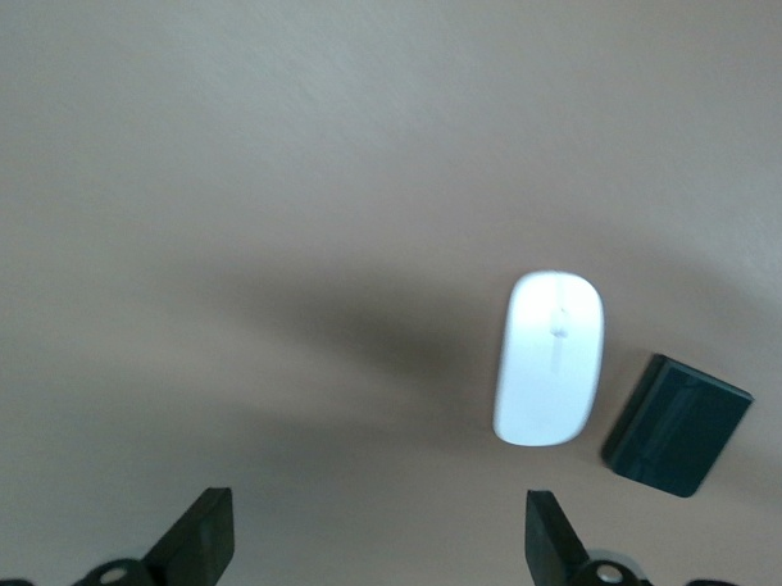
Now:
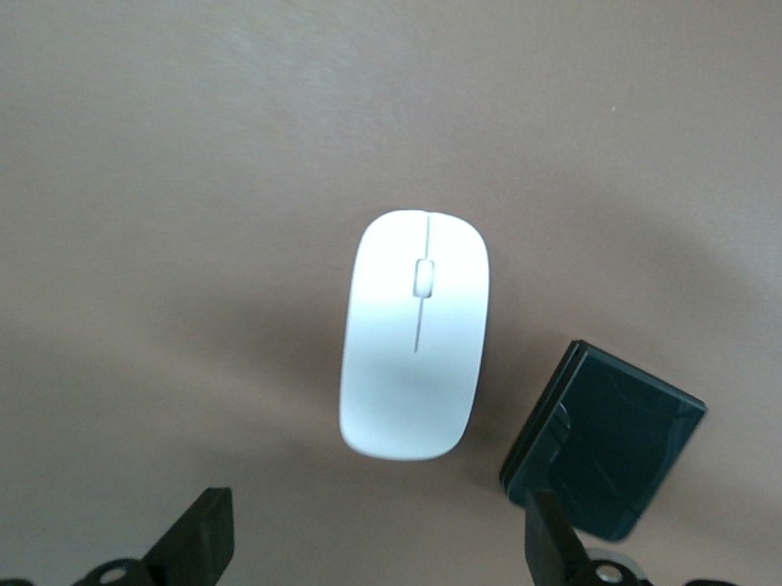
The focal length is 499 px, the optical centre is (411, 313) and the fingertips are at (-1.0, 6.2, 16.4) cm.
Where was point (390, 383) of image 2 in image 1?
[533, 395]
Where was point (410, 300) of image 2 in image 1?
[548, 338]
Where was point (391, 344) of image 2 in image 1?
[534, 368]
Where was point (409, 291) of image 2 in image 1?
[548, 332]
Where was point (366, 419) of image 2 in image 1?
[514, 420]
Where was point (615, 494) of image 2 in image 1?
[686, 463]
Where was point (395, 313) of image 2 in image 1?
[537, 346]
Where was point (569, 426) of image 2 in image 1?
[655, 416]
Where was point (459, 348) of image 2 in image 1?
[581, 368]
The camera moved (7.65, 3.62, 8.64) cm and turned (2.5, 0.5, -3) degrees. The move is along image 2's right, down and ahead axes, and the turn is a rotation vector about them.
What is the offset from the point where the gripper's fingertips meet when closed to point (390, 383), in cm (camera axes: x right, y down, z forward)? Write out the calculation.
In image 1: (533, 395)
Lens distortion: small
Corrected for the turn = (533, 395) rotated by (-2.5, -0.5, 3) degrees = (524, 424)
Shift in x = 524 - 390 = 134 px
Pixels from centre = 524 - 411 = 113 px
Depth = (focal length * move right - pixels from centre * move ahead) / shift = (499 * 7.65 - 113 * 8.64) / 134 = (3817.35 - 976.32) / 134 = 2841.03 / 134 = 21.2 cm
Right of the camera = (x - centre x) * depth / focal length = (390 - 411) * 21.2 / 499 = -0.9 cm
Down from the camera = (y - centre y) * depth / focal length = (383 - 313) * 21.2 / 499 = 3.0 cm
Offset = (right, down, depth) - fingertips = (-0.9, 3.0, 21.2) - (-1.0, 6.2, 16.4) = (0.1, -3.2, 4.8) cm
Between the fingers? no
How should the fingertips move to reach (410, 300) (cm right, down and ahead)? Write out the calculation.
In image 1: (548, 338)
Lens distortion: small
Corrected for the turn = (548, 338) rotated by (-2.5, -0.5, 3) degrees = (542, 367)
Shift in x = 542 - 410 = 132 px
Pixels from centre = 542 - 411 = 131 px
Depth = (focal length * move right - pixels from centre * move ahead) / shift = (499 * 7.65 - 131 * 8.64) / 132 = (3817.35 - 1131.84) / 132 = 2685.51 / 132 = 20.3 cm
Right of the camera = (x - centre x) * depth / focal length = (410 - 411) * 20.3 / 499 = 0.0 cm
Down from the camera = (y - centre y) * depth / focal length = (300 - 313) * 20.3 / 499 = -0.5 cm
Offset = (right, down, depth) - fingertips = (0.0, -0.5, 20.3) - (-1.0, 6.2, 16.4) = (1.0, -6.7, 3.9) cm
Between the fingers? no
